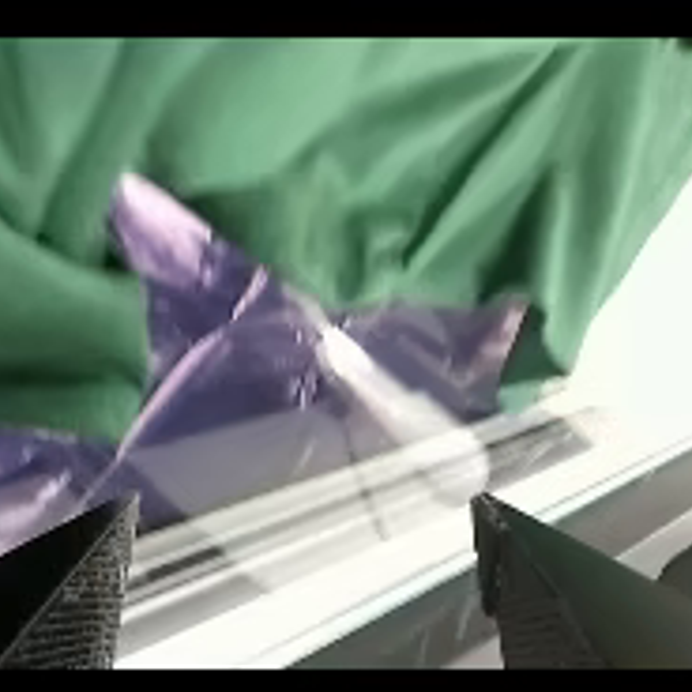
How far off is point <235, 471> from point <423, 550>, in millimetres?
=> 146 millimetres.
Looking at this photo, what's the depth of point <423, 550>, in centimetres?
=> 40.0 centimetres.
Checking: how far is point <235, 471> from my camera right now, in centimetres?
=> 28.2 centimetres.
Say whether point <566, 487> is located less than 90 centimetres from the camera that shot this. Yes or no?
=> Yes.
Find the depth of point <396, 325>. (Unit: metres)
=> 0.311 metres.
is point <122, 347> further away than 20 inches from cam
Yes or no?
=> No.
